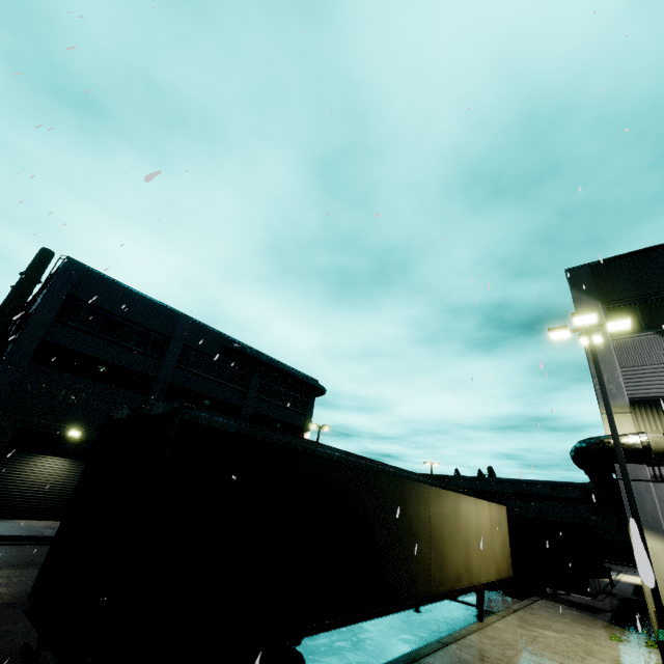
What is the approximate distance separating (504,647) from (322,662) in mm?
5110

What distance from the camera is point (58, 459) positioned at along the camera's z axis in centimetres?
1969

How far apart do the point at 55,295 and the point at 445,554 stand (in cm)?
2493

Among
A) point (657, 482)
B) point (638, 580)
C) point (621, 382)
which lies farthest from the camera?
point (638, 580)

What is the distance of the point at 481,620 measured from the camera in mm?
10594

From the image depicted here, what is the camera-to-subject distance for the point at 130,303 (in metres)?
24.2

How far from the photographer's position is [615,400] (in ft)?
45.0

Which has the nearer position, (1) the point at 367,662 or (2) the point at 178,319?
(1) the point at 367,662

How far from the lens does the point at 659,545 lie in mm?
11352

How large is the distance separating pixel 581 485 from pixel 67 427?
71.6 metres

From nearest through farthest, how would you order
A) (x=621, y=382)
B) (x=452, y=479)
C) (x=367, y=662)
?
1. (x=367, y=662)
2. (x=621, y=382)
3. (x=452, y=479)

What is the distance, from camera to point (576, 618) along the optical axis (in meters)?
12.8

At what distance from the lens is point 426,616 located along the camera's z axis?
37.6 ft

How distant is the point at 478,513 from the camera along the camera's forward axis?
11750 millimetres

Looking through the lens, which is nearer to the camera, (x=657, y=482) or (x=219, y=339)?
(x=657, y=482)

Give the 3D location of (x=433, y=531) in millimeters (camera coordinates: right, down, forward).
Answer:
(2726, 5381, 8945)

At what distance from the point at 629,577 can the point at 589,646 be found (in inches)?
1261

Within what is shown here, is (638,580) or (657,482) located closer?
(657,482)

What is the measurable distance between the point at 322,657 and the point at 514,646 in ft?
17.8

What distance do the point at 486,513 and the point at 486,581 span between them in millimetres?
2116

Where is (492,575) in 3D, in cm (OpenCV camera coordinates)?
(557, 846, 1155)

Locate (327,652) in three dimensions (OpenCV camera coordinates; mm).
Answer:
(-109, 7460, 7738)

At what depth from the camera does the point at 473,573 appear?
10.4m
